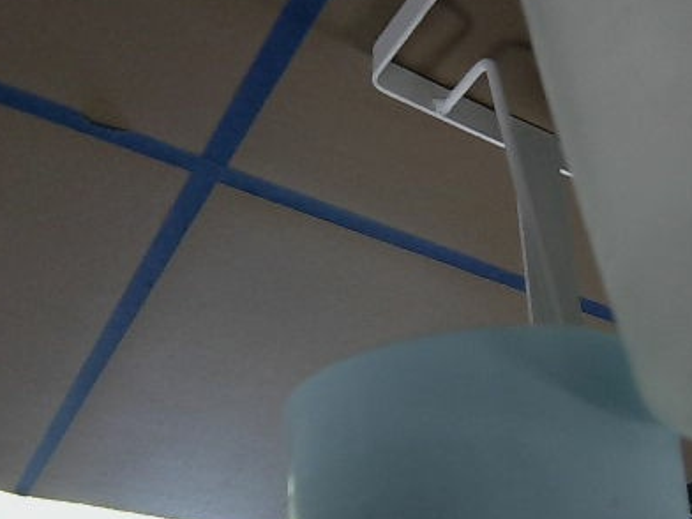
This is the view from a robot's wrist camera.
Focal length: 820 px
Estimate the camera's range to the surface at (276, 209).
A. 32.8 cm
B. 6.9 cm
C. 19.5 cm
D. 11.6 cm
A
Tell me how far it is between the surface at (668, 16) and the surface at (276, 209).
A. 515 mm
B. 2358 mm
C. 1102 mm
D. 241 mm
D
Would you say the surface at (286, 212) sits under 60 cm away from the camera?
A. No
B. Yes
B
